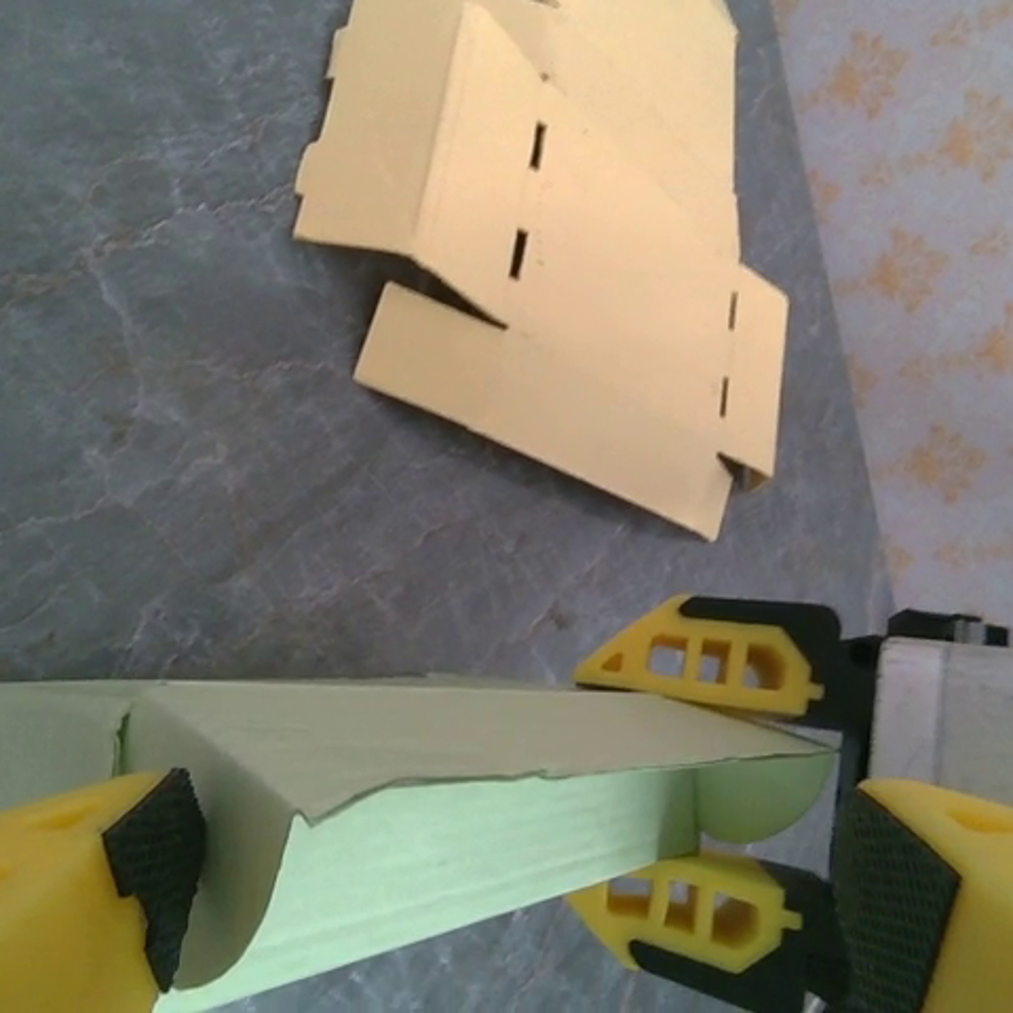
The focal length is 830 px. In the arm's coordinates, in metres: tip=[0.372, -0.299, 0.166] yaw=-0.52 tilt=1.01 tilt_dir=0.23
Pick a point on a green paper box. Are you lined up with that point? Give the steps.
Green paper box: at (454, 813)
Where the gripper would land if lowered straight down: (37, 732)
Offset right in the picture: about 0.028 m
Offset up in the picture: about -0.008 m
Picture right, in the arm's axes = (cos(yaw), sin(yaw)) = (cos(-0.52), sin(-0.52)) = (0.868, -0.497)
Picture up, in the arm's axes = (-sin(yaw), cos(yaw)) = (0.497, 0.868)
Move = offset right * picture right + offset up * picture up = 0.028 * (0.868, -0.497) + (-0.008) * (0.497, 0.868) = (0.020, -0.021) m
New position = tip + move = (0.372, -0.299) + (0.020, -0.021) = (0.392, -0.320) m
Distance to move = sqrt(0.020^2 + (-0.021)^2) = 0.029 m
Lined up (within 0.02 m)? 0.029 >= 0.02, so no
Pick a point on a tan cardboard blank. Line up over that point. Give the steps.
Tan cardboard blank: at (539, 254)
Where the gripper would land if lowered straight down: (37, 732)
Offset right in the picture: about 0.146 m
Offset up in the picture: about 0.161 m
Picture right, in the arm's axes = (cos(yaw), sin(yaw)) = (cos(-0.52), sin(-0.52)) = (0.868, -0.497)
Picture up, in the arm's axes = (-sin(yaw), cos(yaw)) = (0.497, 0.868)
Move = offset right * picture right + offset up * picture up = 0.146 * (0.868, -0.497) + 0.161 * (0.497, 0.868) = (0.207, 0.067) m
New position = tip + move = (0.372, -0.299) + (0.207, 0.067) = (0.579, -0.232) m
Distance to move = sqrt(0.207^2 + 0.067^2) = 0.218 m
Lined up already (within 0.02 m)? 0.218 >= 0.02, so no
